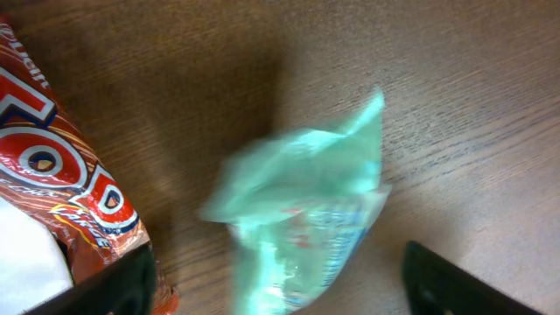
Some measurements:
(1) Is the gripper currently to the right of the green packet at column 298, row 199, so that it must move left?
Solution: no
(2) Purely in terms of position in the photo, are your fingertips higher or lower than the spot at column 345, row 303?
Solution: higher
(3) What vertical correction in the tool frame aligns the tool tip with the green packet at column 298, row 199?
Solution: down: 2.5 cm
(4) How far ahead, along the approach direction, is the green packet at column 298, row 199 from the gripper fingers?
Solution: 7.1 cm
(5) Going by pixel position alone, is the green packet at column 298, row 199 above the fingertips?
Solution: yes
